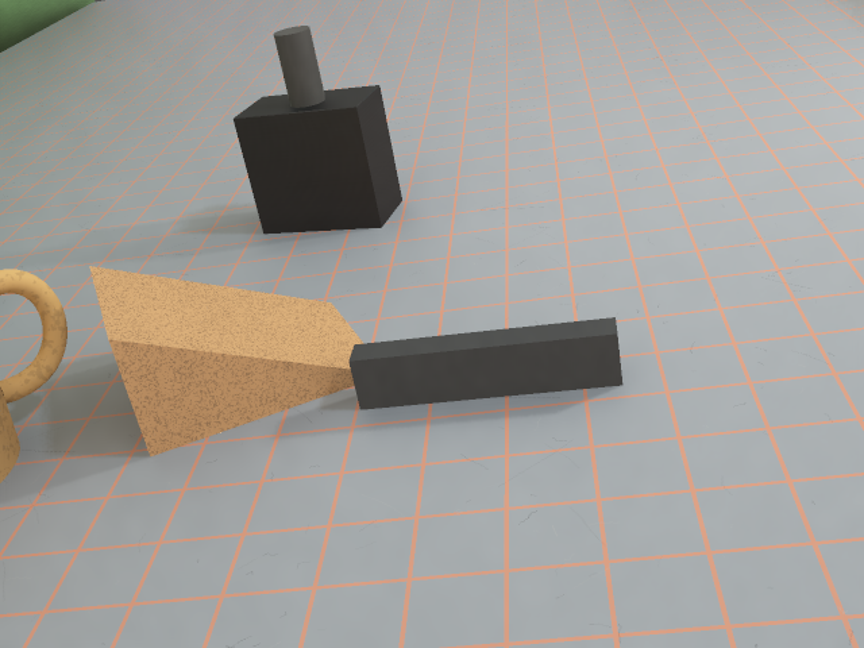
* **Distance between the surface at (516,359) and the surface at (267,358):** 98 mm
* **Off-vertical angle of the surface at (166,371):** 0 degrees
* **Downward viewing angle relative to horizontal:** 27 degrees
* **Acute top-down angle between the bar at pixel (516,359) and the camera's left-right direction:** 6 degrees
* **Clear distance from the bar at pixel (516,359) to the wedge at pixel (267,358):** 8 mm
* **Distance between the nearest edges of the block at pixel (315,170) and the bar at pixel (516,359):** 179 mm
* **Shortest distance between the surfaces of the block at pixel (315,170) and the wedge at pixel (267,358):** 91 mm
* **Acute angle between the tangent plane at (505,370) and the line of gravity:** 0 degrees
